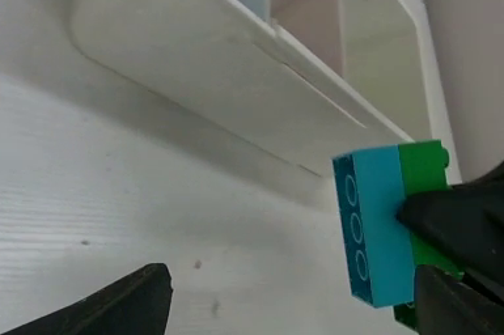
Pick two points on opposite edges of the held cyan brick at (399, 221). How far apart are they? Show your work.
Physical span ≈ 6.4 cm
Opposite edges: (388, 145), (411, 302)
Span in the image = √((411 - 388)² + (302 - 145)²) = 159 px
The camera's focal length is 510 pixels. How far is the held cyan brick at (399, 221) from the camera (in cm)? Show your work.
Depth = focal length × physical span / span in the image = 510 × 6.4 / 159 = 20.5 cm
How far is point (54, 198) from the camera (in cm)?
23.1
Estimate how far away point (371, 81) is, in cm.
44.5
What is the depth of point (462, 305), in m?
0.11
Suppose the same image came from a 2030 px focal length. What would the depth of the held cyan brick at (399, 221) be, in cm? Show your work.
Depth = focal length × physical span / span in the image = 2030 × 6.4 / 159 = 81.7 cm
